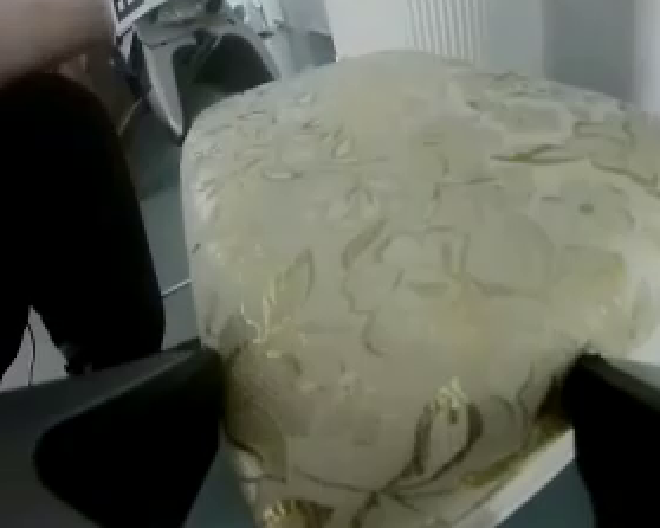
Which is farther from the spot the photo was taken from, pixel [327, 235] or pixel [540, 320]? Answer: pixel [327, 235]
Pixel [162, 84] is how far from the camera? Answer: 25.8 centimetres
Tell me if pixel [422, 245] is nearer to the camera than 20 centimetres. Yes or no? Answer: yes
How far is pixel [263, 79] from me, looking through this camera? Answer: 33.8 centimetres
What's the z-distance of pixel [344, 410] from the camera? Answer: 9.7 centimetres
What's the range from the camera to pixel [410, 245]? Answer: 11.2 centimetres
How long would a straight line from pixel [327, 235] to pixel [422, 245] be? Answer: 3.2 centimetres
